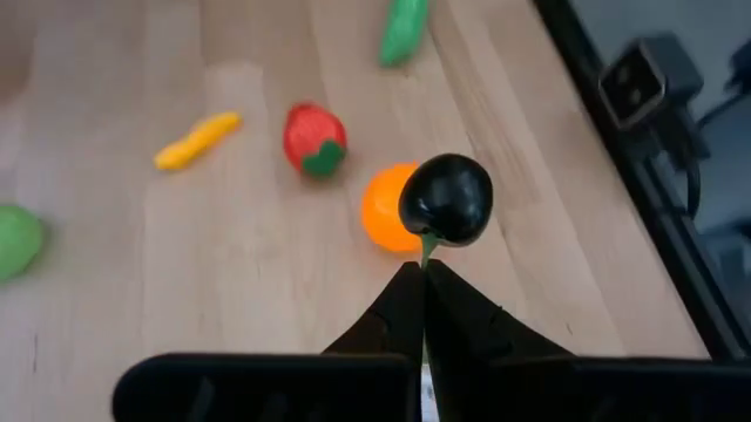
the red strawberry span across - 3.9 centimetres
front-most of the yellow pepper, the dark berry - the dark berry
line length the green cucumber at (405, 29) to the red strawberry at (315, 141) - 12.2 centimetres
